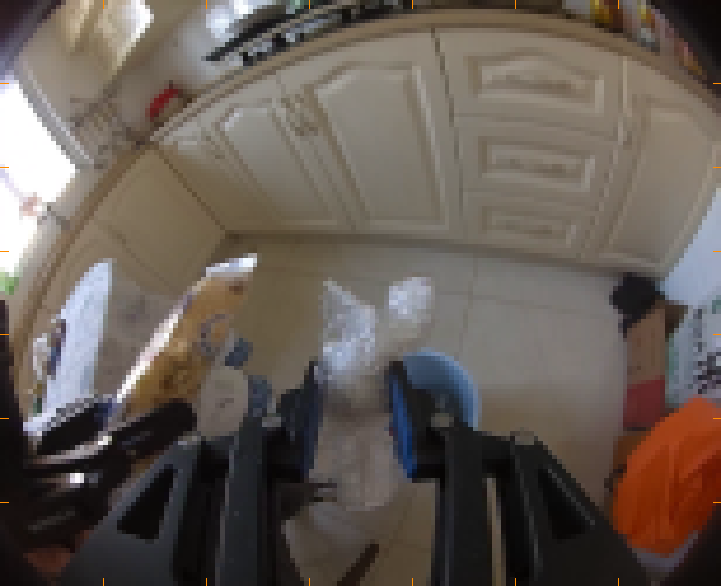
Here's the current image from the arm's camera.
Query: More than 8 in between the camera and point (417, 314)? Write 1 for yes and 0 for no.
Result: 0
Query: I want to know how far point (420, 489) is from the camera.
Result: Roughly 22.7 in.
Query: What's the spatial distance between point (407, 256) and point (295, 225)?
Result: Roughly 18.7 in.
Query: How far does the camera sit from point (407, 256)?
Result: Roughly 38.0 in.
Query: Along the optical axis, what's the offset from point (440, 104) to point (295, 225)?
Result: Roughly 24.8 in.
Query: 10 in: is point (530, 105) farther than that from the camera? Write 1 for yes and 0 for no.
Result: 1
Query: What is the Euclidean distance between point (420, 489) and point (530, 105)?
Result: Roughly 36.4 in.
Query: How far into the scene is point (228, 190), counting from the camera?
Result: Roughly 40.2 in.
